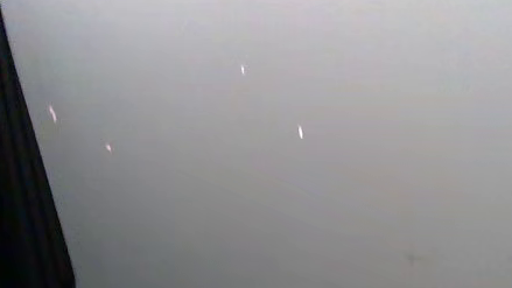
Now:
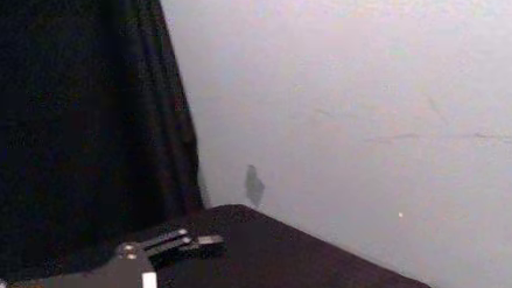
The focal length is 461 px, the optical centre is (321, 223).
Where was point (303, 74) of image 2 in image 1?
[168, 229]
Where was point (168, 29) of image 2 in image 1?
[49, 186]
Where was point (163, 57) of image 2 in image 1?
[43, 210]
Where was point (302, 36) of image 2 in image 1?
[166, 202]
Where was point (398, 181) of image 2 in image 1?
out of view
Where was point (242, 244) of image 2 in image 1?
out of view
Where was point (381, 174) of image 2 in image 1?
out of view
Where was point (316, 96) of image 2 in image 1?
[179, 246]
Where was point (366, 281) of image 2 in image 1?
out of view
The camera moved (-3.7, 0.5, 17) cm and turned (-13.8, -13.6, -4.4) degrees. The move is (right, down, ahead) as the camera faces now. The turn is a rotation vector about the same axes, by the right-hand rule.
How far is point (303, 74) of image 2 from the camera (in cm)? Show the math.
Match in image 1: (168, 229)
Lens distortion: small
Without the rotation = (168, 229) rotated by (13.8, 13.6, 4.4) degrees = (285, 111)
Disparity in y = 111 - 74 = 37 px
Pixels from centre = 111 - 223 = -112 px
Depth = (focal length * move down - pixels from centre * move ahead) / disparity = (461 * 0.5 - (-112) * 17) / 37 = (230.5 - (-1904)) / 37 = 2134.5 / 37 = 57.7 cm
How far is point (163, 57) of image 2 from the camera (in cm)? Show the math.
Match in image 1: (43, 210)
Lens distortion: small
Without the rotation = (43, 210) rotated by (13.8, 13.6, 4.4) degrees = (174, 87)
Disparity in y = 87 - 57 = 30 px
Pixels from centre = 87 - 223 = -136 px
Depth = (focal length * move down - pixels from centre * move ahead) / disparity = (461 * 0.5 - (-136) * 17) / 30 = (230.5 - (-2312)) / 30 = 2542.5 / 30 = 84.8 cm
